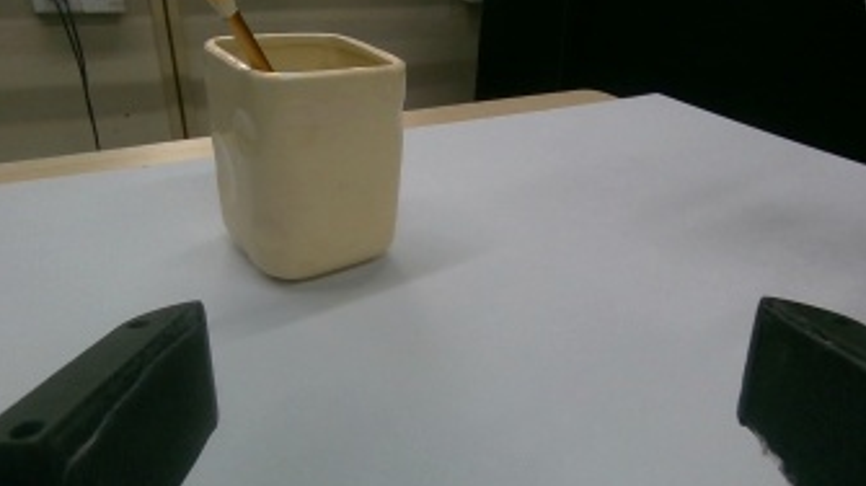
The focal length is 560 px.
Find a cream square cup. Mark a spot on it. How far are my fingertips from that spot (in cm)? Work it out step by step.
Where the fingertips would meet: pixel (470, 321), depth ≈ 11.4 cm
Cream square cup: pixel (308, 117), depth ≈ 25.0 cm
Forward = object depth − fingertip depth = 25.0 − 11.4 = 13.6 cm
Right of the fingertips ≈ -6.0 cm
Down from the fingertips ≈ -8.2 cm
Straight-line distance = √(forward² + right² + down²) = √(13.6² + (-6.0)² + (-8.2)²) = 17.0 cm
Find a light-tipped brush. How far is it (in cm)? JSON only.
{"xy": [218, 3], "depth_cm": 22.1}
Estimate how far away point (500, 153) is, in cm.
49.1
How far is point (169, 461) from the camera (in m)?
0.075
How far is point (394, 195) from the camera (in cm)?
30.6
